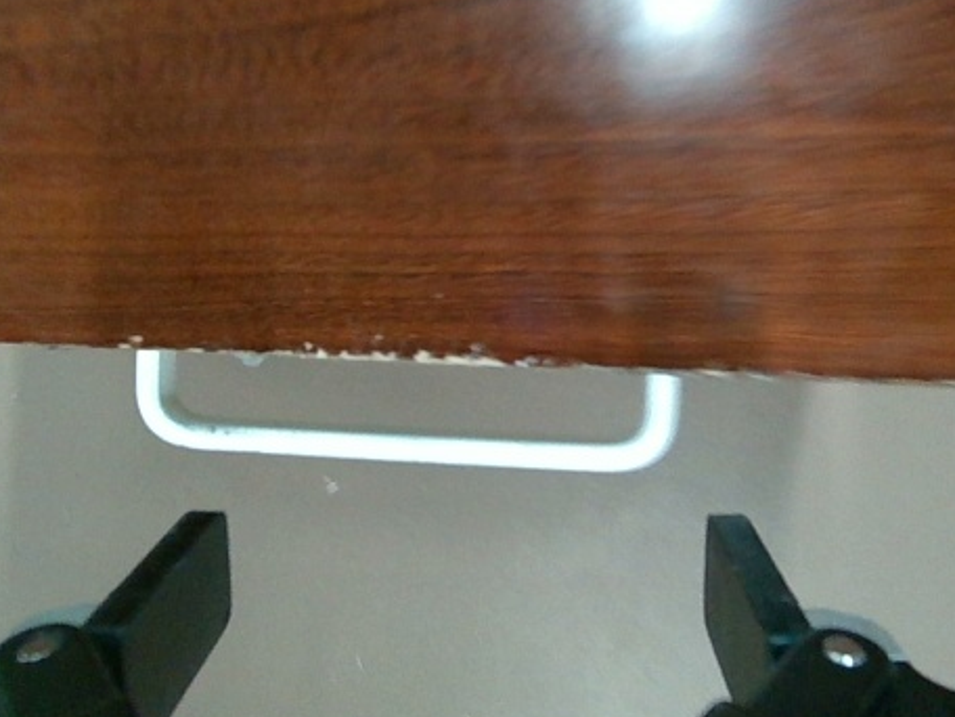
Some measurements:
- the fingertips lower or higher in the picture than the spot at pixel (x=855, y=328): lower
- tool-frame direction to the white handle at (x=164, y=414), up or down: down
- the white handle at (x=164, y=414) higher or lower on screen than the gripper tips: higher
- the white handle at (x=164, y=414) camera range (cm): 41
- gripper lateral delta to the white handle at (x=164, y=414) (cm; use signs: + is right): -17
